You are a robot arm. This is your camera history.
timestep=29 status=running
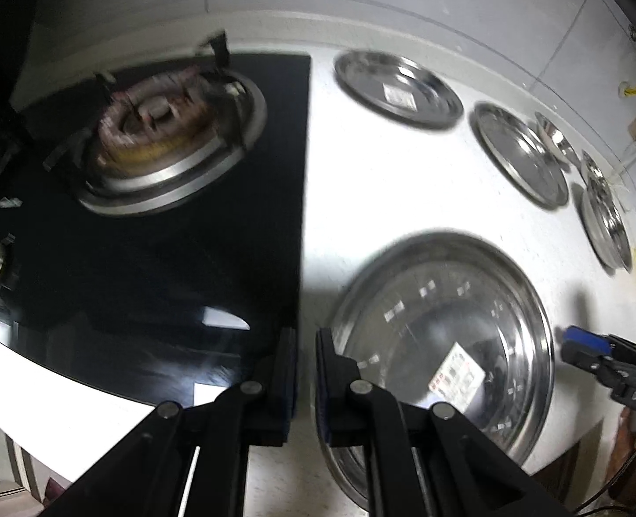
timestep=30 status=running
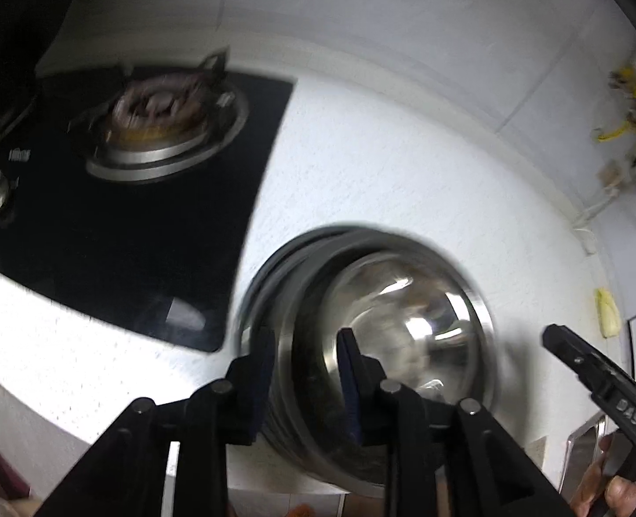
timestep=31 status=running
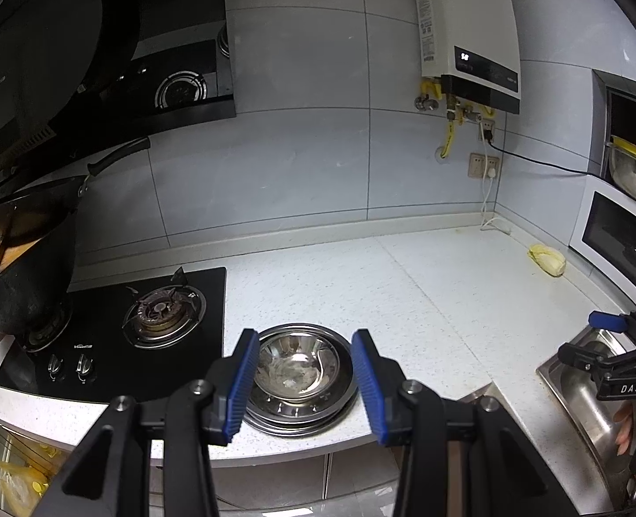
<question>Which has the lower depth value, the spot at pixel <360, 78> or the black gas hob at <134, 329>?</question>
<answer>The black gas hob at <134, 329></answer>
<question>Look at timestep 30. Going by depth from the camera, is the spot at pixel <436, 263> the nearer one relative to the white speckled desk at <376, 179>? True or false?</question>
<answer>True</answer>
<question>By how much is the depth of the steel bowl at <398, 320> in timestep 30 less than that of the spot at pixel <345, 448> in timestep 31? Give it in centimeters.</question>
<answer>10.8 centimeters</answer>
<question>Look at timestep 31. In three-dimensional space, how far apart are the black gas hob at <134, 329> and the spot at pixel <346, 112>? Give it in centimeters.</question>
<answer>Approximately 65.8 centimeters</answer>
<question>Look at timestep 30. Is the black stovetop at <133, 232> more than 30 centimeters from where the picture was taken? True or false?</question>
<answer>False</answer>
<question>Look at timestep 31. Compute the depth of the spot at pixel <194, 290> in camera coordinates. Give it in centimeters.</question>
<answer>Approximately 52.2 centimeters</answer>
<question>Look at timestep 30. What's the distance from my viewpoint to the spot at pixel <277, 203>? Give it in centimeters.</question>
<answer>Approximately 21.5 centimeters</answer>
